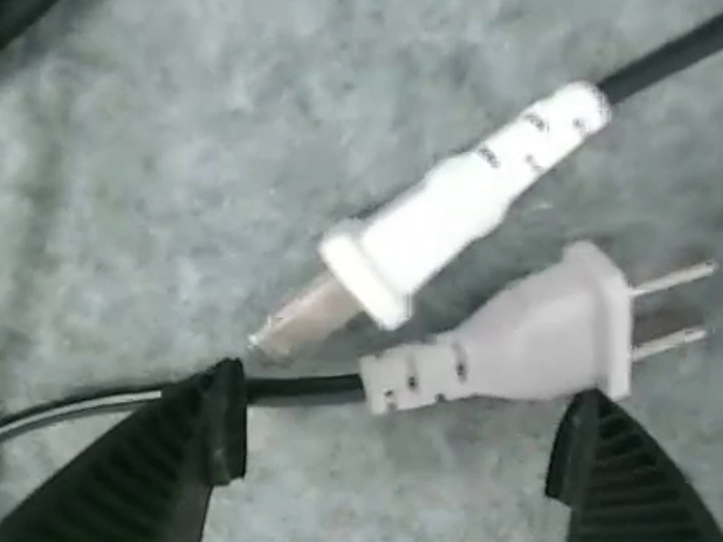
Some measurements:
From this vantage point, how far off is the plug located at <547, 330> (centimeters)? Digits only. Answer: 11.2
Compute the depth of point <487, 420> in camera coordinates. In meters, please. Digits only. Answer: 0.126
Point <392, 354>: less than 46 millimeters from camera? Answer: no
